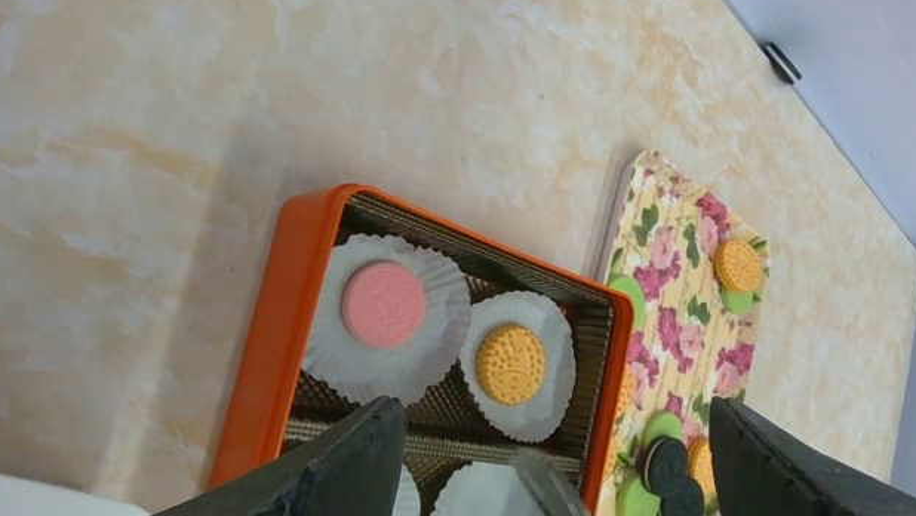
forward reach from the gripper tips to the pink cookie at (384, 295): 14.1 cm.
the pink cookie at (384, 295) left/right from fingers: 8.7 cm left.
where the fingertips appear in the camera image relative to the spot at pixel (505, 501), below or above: Above.
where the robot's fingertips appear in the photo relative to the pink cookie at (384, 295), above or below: Below.
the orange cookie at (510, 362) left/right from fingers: 2.6 cm left.
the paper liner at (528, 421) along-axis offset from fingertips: 13.1 cm.
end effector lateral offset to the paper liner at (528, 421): 1.6 cm left.
